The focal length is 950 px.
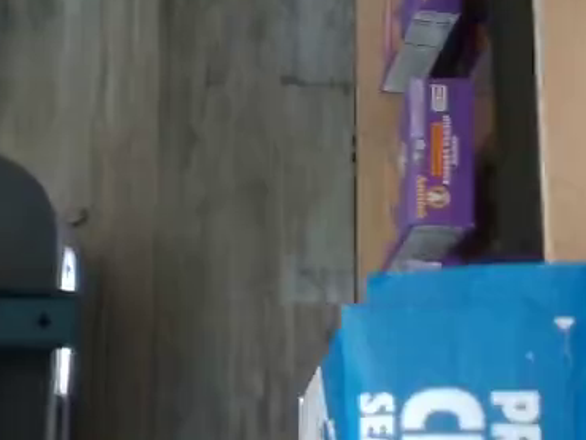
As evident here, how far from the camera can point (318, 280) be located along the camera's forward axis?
3.568 ft

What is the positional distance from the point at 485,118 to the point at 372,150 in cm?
12.9

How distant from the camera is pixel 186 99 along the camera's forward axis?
1142 mm

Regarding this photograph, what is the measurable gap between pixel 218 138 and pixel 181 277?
0.557ft

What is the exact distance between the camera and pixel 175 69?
1153 mm

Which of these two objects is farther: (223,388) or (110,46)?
(110,46)

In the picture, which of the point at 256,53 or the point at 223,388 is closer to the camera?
the point at 223,388

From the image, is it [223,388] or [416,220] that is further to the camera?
[223,388]

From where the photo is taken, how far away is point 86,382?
3.440ft

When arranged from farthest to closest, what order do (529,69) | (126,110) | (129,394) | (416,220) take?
(126,110) → (129,394) → (416,220) → (529,69)

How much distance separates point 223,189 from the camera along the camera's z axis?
1.113m

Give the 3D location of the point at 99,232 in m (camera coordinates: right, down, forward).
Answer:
(-0.217, 0.015, 1.094)

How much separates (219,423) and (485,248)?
1.137 ft

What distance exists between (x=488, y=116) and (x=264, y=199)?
272 millimetres

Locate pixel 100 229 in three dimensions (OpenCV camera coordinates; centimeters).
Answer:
(-21.6, 1.1, 109.6)

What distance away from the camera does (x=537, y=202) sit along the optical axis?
375mm

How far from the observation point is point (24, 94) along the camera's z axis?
3.734 ft

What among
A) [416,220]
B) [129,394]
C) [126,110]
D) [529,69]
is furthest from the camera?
[126,110]

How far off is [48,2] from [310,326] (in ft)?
1.633

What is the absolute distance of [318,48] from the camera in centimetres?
116.8

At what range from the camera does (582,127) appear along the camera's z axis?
0.365 metres

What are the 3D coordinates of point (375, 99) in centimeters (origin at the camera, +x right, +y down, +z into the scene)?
(9.3, -13.6, 108.1)

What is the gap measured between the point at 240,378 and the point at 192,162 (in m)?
0.257
